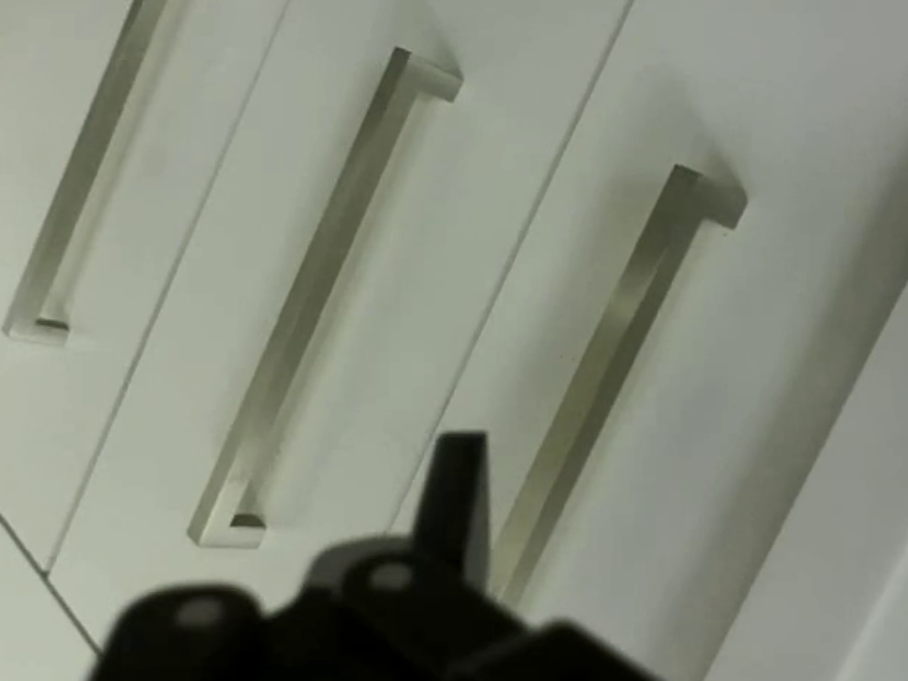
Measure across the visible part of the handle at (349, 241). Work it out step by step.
True size ~ 23.4 cm
Edge pixels: (217, 545), (428, 63)
Apparent size = sqrt((428 - 217)**2 + (545 - 63)**2) = 526 px
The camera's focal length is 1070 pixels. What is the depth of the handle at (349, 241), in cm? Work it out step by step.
Distance = focal length * true size / apparent size = 1070 * 23.4 / 526 = 47.6 cm
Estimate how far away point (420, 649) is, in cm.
10.3
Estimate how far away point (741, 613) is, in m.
0.325
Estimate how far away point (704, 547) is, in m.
0.360
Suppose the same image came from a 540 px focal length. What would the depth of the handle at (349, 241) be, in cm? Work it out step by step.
Distance = focal length * true size / apparent size = 540 * 23.4 / 526 = 24.0 cm
